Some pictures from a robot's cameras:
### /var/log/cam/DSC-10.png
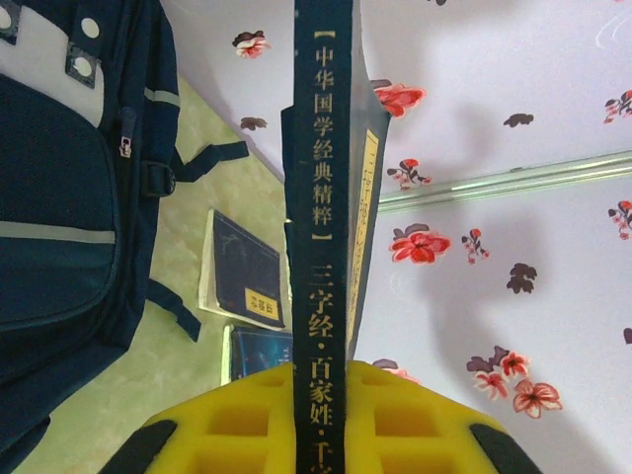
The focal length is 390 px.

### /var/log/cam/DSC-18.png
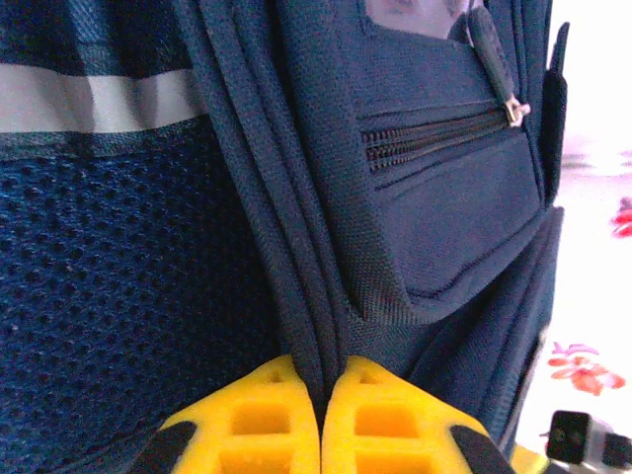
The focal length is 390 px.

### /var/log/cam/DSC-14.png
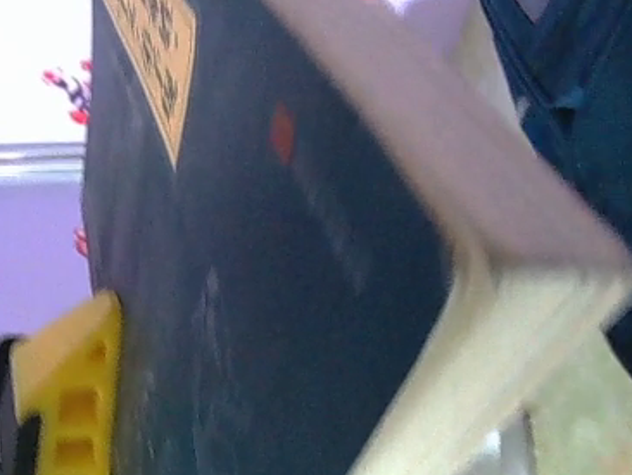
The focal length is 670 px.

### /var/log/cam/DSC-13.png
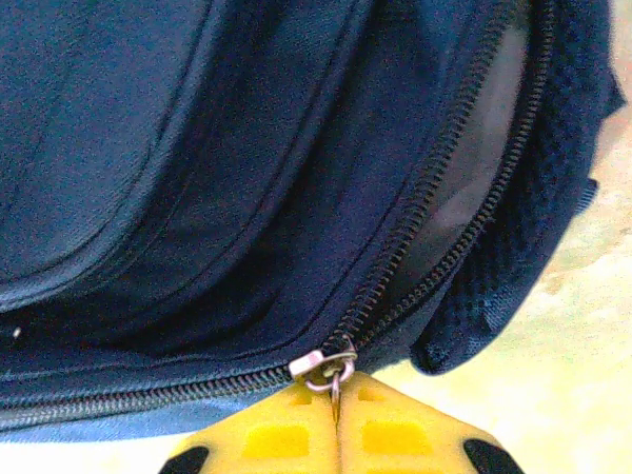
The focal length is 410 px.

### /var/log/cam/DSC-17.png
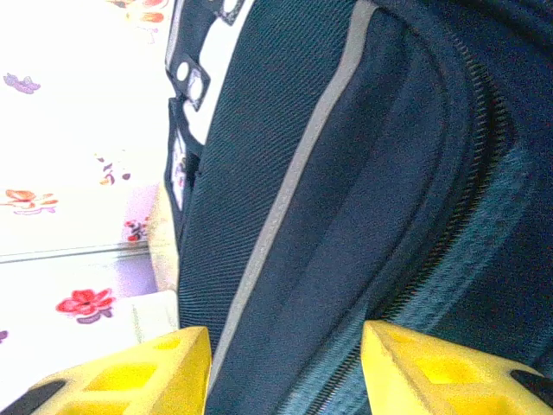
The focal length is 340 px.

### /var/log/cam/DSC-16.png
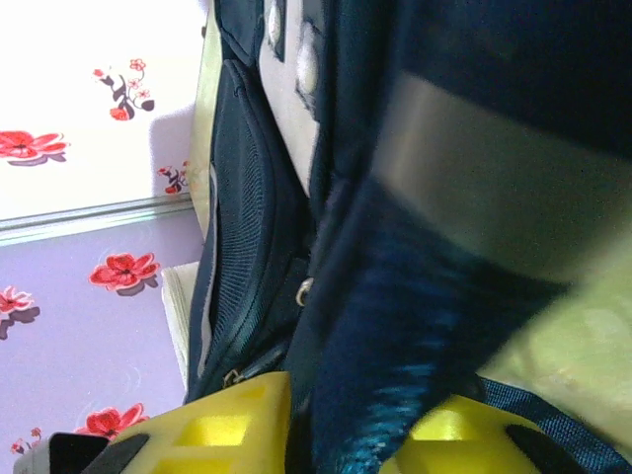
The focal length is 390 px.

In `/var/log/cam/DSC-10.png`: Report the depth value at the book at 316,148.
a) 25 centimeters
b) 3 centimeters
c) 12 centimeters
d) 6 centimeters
d) 6 centimeters
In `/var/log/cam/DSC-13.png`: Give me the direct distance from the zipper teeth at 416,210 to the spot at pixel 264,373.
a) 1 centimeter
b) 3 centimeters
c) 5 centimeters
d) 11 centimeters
c) 5 centimeters
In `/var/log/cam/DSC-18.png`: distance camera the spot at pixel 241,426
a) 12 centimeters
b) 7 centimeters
b) 7 centimeters
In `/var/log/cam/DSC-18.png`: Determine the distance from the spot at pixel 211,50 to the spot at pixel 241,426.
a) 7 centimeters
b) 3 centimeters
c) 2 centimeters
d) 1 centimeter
a) 7 centimeters
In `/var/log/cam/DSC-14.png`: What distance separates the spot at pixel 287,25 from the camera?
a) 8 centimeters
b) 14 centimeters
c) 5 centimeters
a) 8 centimeters
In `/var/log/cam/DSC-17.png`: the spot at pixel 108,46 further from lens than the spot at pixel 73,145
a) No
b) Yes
a) No
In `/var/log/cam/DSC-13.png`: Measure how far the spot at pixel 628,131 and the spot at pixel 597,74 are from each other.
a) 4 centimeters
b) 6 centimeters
a) 4 centimeters
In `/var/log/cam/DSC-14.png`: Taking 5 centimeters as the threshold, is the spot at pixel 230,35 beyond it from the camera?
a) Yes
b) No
a) Yes
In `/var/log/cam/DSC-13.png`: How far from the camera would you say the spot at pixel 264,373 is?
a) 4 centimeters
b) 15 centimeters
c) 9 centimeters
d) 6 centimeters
c) 9 centimeters
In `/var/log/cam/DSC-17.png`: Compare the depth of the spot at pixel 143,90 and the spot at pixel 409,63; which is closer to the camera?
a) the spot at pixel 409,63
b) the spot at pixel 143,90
a) the spot at pixel 409,63
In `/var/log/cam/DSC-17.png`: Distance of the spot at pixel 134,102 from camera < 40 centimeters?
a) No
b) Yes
a) No
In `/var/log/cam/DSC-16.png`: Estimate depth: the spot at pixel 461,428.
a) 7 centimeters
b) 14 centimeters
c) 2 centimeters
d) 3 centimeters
a) 7 centimeters
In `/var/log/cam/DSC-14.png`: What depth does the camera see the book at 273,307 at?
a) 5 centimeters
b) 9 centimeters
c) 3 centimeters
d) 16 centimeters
b) 9 centimeters
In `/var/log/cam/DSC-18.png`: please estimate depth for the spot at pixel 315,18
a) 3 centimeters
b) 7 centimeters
b) 7 centimeters
